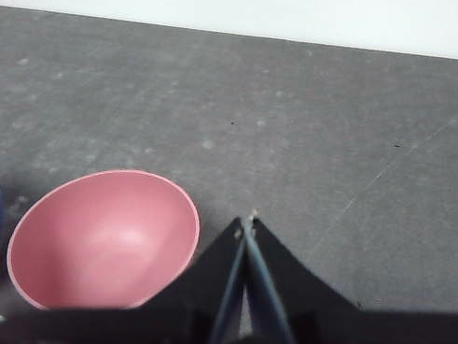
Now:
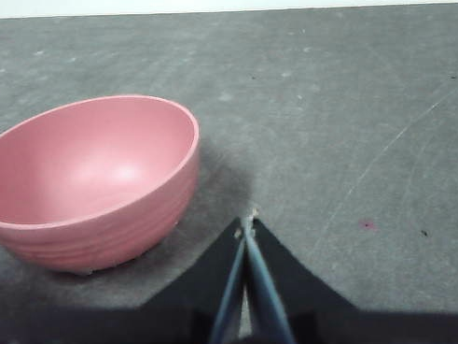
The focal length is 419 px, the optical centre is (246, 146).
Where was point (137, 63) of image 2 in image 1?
[124, 89]
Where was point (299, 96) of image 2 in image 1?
[272, 151]
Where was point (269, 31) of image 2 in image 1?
[246, 64]
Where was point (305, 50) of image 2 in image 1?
[277, 94]
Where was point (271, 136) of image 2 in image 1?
[247, 194]
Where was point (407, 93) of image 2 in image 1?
[359, 160]
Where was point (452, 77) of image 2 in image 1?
[396, 145]
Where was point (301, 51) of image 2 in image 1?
[274, 96]
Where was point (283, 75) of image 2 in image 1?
[258, 123]
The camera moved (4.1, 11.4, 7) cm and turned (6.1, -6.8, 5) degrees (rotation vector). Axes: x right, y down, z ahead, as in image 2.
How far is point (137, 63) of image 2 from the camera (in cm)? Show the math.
Match in image 1: (124, 89)
Lens distortion: small
With the camera's turn undone = (124, 89) rotated by (-6.1, 6.8, -5) degrees = (175, 143)
Disparity in y = 143 − 63 = 80 px
Pixels from centre = 143 − 146 = -3 px
Depth = (focal length × move down − pixels from centre × move ahead) ÷ disparity = (419 × 11.4 − (-3) × 7) ÷ 80 = (4776.6 − (-21)) ÷ 80 = 4797.6 ÷ 80 = 60.0 cm
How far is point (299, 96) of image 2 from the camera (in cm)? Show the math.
Match in image 1: (272, 151)
Lens distortion: small
With the camera's turn undone = (272, 151) rotated by (-6.1, 6.8, -5) degrees = (325, 192)
Disparity in y = 192 − 96 = 96 px
Pixels from centre = 192 − 146 = 46 px
Depth = (focal length × move down − pixels from centre × move ahead) ÷ disparity = (419 × 11.4 − 46 × 7) ÷ 96 = (4776.6 − 322) ÷ 96 = 4454.6 ÷ 96 = 46.4 cm
